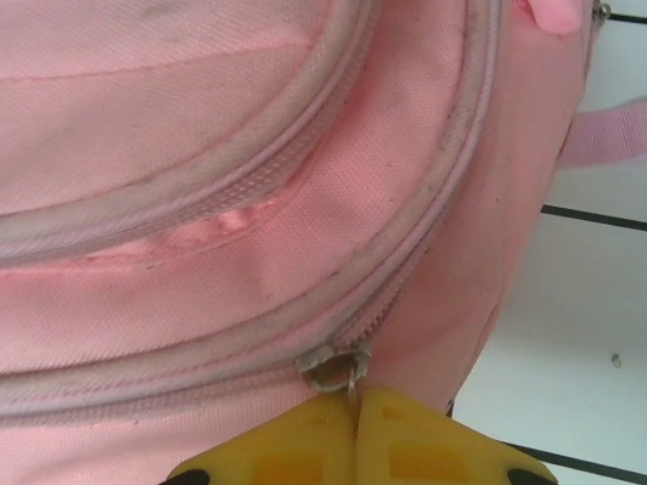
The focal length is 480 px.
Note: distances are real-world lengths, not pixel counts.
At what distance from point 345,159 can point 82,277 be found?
0.056 metres

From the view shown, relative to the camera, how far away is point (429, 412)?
0.260ft

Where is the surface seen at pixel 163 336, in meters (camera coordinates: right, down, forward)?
(-0.029, 0.017, 0.089)

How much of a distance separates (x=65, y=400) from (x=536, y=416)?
16.9cm

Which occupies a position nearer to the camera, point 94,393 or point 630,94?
point 94,393

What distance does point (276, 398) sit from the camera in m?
0.093

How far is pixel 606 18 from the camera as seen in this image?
216 millimetres

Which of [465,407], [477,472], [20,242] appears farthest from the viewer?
[465,407]

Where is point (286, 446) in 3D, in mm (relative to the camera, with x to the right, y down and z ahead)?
(-5, 30, 71)

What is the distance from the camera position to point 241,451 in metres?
0.069

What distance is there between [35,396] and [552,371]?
17.8cm

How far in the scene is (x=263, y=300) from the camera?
0.091 meters

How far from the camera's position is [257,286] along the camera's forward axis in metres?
0.092

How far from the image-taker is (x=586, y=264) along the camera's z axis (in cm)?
19.6

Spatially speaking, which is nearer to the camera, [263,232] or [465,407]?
[263,232]

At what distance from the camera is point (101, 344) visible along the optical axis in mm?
89

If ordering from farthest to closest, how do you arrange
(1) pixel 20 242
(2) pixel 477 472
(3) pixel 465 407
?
(3) pixel 465 407
(1) pixel 20 242
(2) pixel 477 472

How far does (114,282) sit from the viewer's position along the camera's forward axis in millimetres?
93

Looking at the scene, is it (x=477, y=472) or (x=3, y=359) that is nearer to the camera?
(x=477, y=472)

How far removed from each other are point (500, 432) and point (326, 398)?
0.431 ft

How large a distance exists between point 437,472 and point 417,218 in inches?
1.86

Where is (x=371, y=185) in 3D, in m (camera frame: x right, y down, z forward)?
(0.010, -0.012, 0.097)
